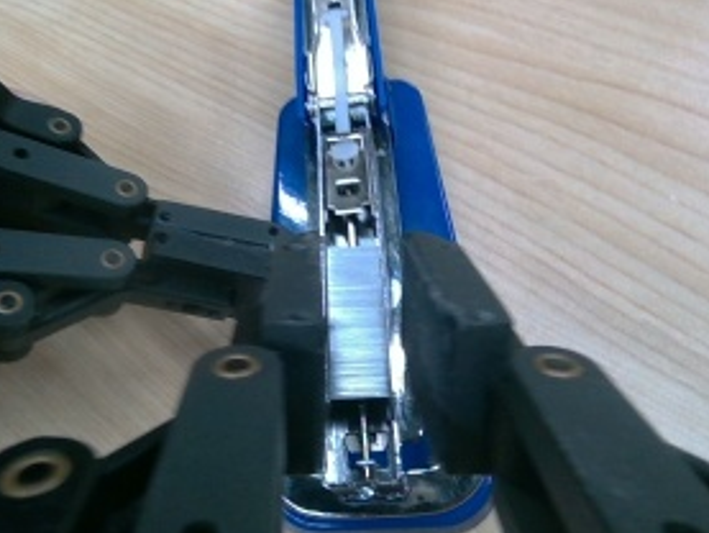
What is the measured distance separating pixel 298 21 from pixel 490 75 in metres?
0.07

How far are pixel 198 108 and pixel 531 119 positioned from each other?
118mm

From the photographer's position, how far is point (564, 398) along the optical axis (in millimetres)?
65

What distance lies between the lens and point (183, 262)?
0.12 metres

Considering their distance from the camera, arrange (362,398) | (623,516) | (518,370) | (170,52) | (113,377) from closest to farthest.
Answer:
1. (623,516)
2. (518,370)
3. (362,398)
4. (113,377)
5. (170,52)

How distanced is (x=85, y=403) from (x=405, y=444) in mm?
99

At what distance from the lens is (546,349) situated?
7.5cm

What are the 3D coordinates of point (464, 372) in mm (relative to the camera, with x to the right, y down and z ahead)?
(14, 14, 73)

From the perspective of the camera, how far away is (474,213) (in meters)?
0.17

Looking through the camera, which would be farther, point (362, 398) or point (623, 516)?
point (362, 398)

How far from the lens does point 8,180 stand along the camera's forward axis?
0.378 ft

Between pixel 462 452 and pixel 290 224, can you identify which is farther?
pixel 290 224

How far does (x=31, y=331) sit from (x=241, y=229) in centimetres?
4.7

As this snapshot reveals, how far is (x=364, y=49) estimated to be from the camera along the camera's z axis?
16.1cm

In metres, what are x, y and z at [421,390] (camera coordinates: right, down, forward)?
(0.010, 0.018, 0.083)

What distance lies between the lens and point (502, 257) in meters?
0.16

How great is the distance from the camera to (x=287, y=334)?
0.07 metres

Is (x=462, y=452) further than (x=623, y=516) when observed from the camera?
Yes

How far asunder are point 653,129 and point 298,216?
11.3 cm

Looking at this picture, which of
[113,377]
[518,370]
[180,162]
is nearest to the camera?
[518,370]

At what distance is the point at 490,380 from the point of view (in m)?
0.07

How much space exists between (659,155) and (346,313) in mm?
123

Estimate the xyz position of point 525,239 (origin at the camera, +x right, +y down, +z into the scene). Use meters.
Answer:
(0.050, -0.008, 0.165)
